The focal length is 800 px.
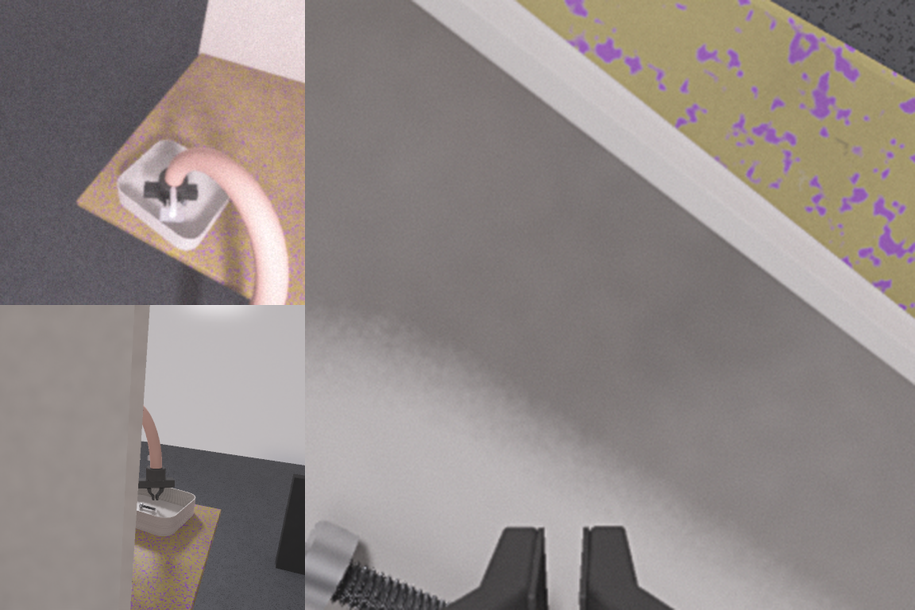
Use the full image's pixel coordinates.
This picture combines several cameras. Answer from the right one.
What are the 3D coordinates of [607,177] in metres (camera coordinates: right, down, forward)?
(-0.001, -0.024, 0.150)

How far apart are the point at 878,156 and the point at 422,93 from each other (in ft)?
0.281

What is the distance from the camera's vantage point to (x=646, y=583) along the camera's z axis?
18.4 cm

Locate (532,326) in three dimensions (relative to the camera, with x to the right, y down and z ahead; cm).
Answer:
(-1.6, 0.4, 16.0)

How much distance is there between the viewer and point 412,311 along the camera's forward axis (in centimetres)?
15.8

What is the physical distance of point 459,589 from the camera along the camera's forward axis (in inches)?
7.19

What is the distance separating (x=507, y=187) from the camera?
150 mm

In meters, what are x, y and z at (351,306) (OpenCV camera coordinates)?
(-0.050, 0.000, 0.157)

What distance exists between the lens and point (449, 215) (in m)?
0.151

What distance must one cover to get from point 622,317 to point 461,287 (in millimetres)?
32

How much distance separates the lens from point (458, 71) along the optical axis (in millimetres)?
142

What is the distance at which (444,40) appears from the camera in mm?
140

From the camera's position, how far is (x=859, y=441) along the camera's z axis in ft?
0.565

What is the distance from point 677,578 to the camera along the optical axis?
184 mm
